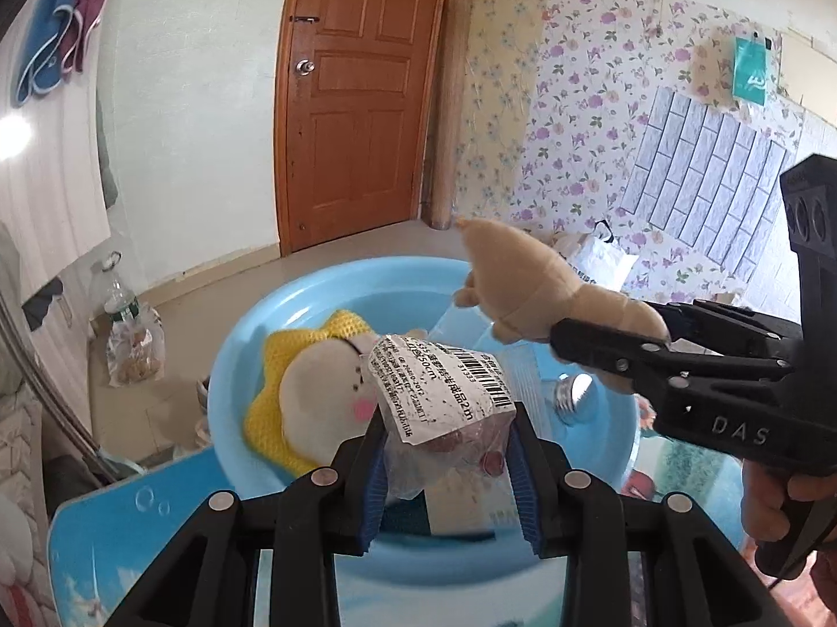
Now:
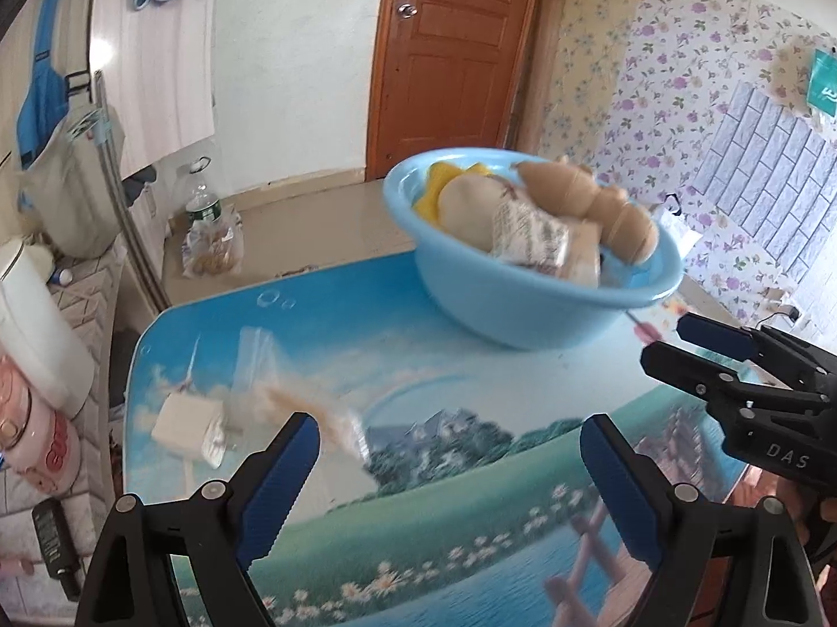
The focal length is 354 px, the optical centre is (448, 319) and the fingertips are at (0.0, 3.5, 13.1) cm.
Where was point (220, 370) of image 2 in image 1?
[118, 589]
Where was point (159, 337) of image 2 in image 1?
[62, 543]
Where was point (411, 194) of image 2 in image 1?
[247, 389]
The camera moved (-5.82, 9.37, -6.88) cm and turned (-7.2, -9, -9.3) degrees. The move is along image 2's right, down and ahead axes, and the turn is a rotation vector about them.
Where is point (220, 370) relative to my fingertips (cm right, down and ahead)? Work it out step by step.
Same point in image 1: (118, 589)
Lens distortion: too large to triangulate
Depth ≈ 22.2 cm
Right of the camera ≈ -17.0 cm
Down from the camera ≈ 3.7 cm
Offset = (right, down, depth) − fingertips = (-17.0, 3.7, 22.2) − (0.0, 3.5, 13.1) = (-17.0, 0.2, 9.1) cm
Is that point where the fingertips would close? no
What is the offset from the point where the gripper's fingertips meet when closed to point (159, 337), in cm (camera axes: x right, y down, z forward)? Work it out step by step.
Same point in image 1: (62, 543)
Lens distortion: too large to triangulate
Depth ≈ 23.0 cm
Right of the camera ≈ -25.0 cm
Down from the camera ≈ 1.5 cm
Offset = (right, down, depth) − fingertips = (-25.0, 1.5, 23.0) − (0.0, 3.5, 13.1) = (-25.0, -2.0, 9.9) cm
Is that point where the fingertips would close? no
